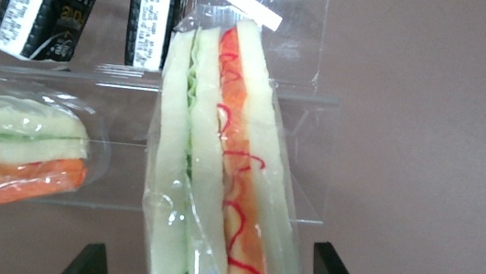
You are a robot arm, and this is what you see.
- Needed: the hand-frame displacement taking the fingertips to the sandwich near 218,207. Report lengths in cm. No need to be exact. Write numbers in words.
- Right by zero centimetres, up by three centimetres, back by two centimetres.
